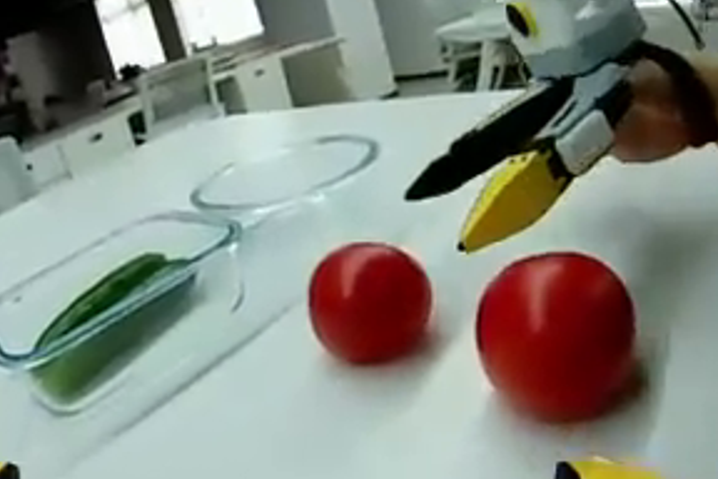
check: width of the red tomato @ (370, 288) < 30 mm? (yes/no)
No.

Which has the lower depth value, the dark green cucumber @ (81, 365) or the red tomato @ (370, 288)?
The red tomato.

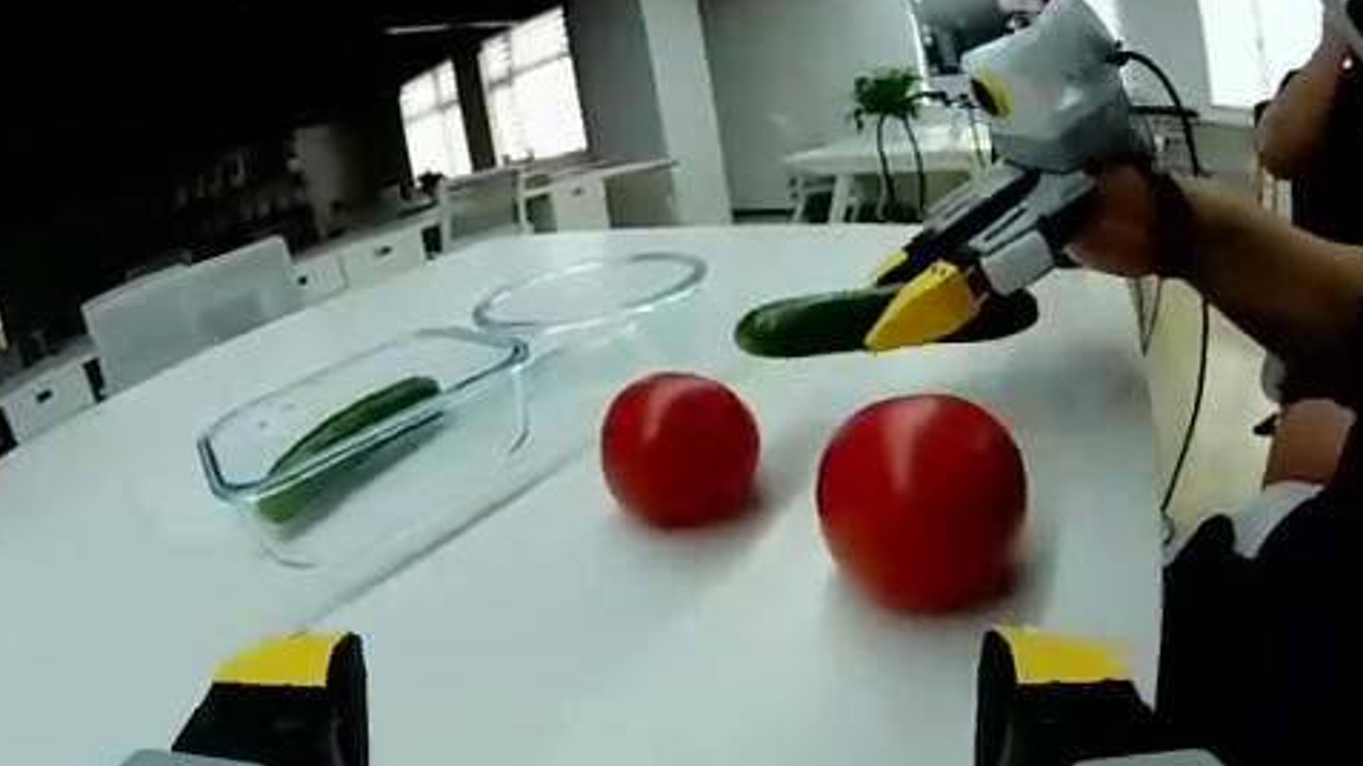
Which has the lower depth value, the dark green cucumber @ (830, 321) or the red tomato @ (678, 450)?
The red tomato.

